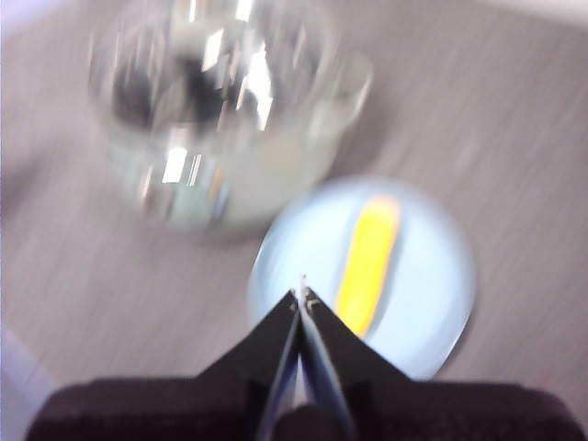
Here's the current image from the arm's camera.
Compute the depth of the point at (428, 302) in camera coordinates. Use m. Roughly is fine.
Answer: 0.39
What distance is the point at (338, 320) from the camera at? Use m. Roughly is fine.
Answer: 0.11
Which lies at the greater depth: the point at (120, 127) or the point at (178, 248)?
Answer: point at (178, 248)
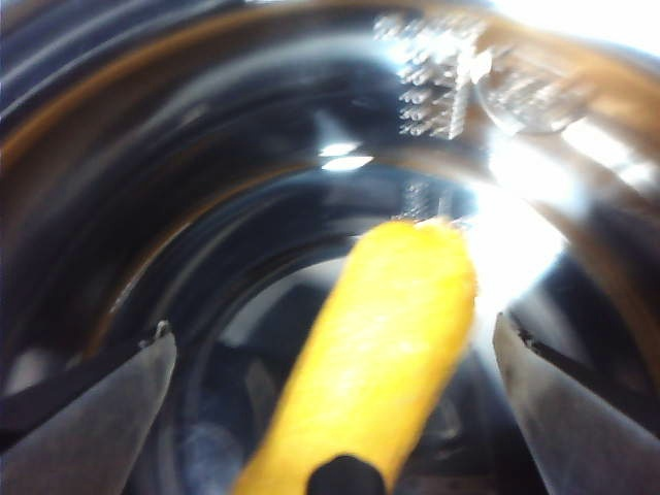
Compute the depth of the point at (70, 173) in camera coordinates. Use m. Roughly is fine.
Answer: 0.13
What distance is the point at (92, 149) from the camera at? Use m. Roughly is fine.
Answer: 0.13
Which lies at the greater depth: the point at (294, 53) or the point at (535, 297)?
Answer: point at (535, 297)
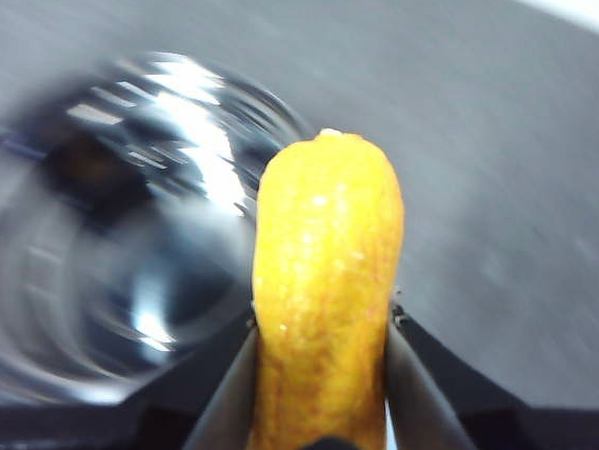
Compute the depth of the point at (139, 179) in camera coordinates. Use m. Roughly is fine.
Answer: 0.37
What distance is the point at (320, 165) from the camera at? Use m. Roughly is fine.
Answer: 0.11
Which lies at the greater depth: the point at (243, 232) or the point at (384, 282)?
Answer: point at (243, 232)
